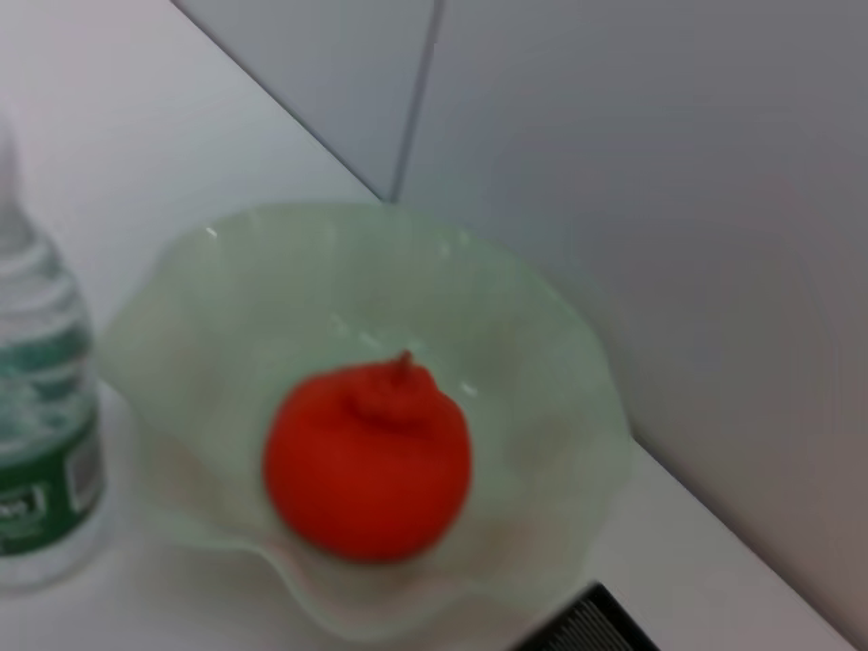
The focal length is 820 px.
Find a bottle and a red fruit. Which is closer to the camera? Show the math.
Bottle: at (52, 516), depth ≈ 27.3 cm
Red fruit: at (366, 467), depth ≈ 31.2 cm
Depths: 27.3 < 31.2
Answer: bottle
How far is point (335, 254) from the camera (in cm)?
40.3
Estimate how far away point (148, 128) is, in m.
0.502
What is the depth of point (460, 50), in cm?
41.0
